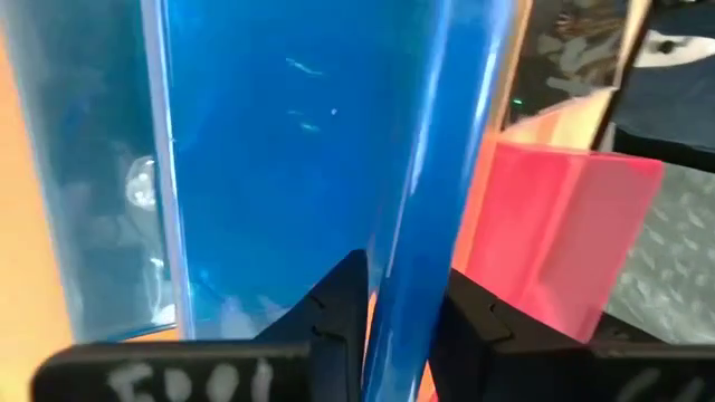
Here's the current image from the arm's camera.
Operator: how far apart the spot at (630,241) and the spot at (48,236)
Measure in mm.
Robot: 372mm
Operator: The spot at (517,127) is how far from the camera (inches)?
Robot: 10.5in
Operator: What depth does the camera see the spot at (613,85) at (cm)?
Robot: 30.3cm
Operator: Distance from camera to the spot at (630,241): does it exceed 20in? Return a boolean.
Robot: false
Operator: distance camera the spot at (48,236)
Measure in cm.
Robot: 15.0cm
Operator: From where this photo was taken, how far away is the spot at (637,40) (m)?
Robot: 0.305m
